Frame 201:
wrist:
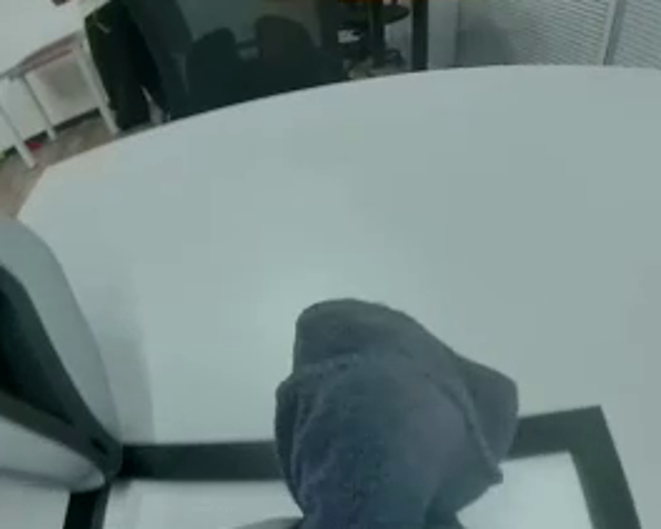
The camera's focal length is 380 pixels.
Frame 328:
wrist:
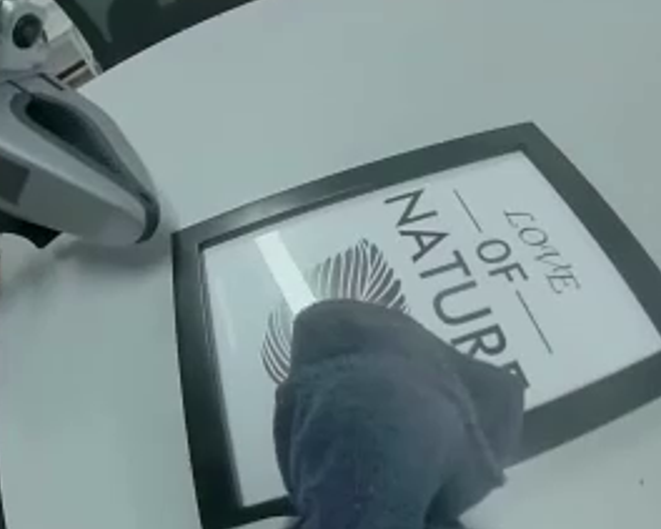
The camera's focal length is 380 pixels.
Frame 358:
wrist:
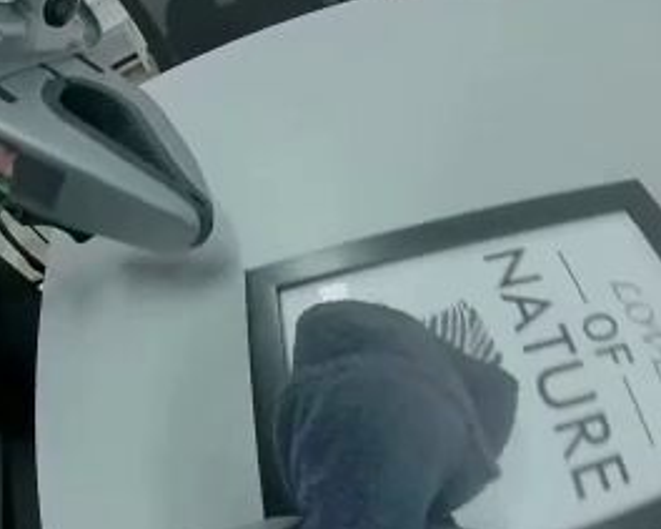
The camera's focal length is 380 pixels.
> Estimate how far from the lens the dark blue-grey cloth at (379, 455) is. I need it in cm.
8.4 cm or so.
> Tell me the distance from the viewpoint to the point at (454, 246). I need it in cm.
I'd say 16.8 cm.
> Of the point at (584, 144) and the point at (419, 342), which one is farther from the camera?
The point at (584, 144) is further away.
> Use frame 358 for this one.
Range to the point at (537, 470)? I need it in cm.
Maybe 10.5 cm.
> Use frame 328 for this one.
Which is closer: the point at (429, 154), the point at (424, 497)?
The point at (424, 497) is in front.
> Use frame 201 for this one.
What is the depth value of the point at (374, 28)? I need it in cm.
About 179.7 cm from the camera.
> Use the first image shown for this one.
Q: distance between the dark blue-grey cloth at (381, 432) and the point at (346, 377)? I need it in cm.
Around 1.8 cm.
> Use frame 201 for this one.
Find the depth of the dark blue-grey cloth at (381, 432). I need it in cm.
Approximately 8.8 cm.
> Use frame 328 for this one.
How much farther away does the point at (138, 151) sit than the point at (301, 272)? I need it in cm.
I'd say 9.6 cm.
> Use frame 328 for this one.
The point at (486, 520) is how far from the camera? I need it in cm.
Maybe 10.1 cm.
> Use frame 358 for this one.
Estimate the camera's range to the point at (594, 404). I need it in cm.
Looks like 11.3 cm.
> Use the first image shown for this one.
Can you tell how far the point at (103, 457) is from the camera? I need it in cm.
10.8 cm.
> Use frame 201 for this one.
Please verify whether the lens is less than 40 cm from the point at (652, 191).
Yes
